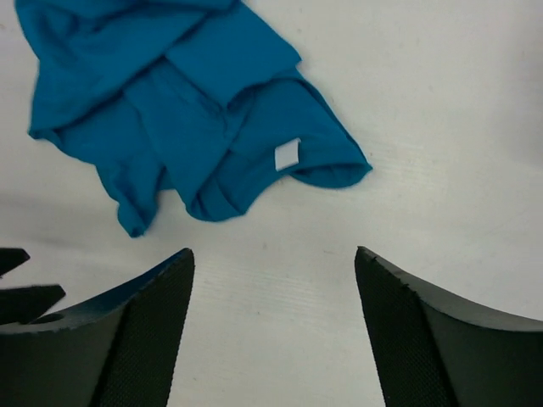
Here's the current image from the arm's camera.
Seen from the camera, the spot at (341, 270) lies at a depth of 323 mm.
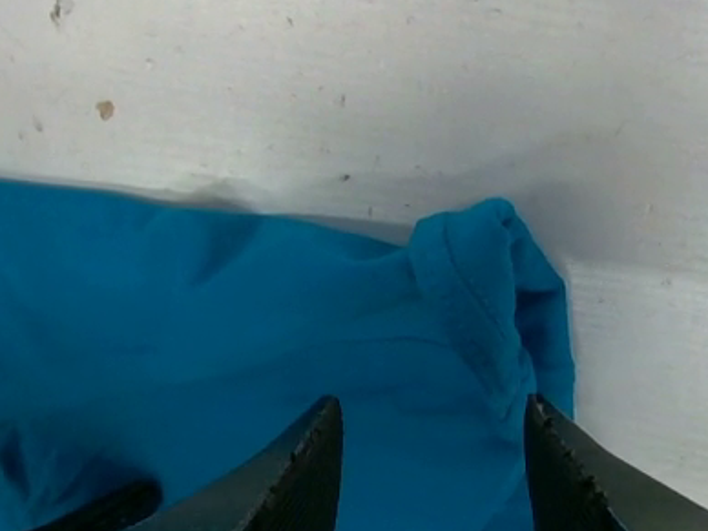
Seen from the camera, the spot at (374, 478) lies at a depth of 222 mm.
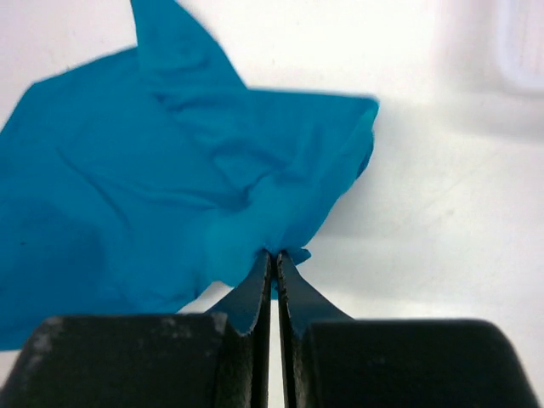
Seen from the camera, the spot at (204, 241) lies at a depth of 413 mm.
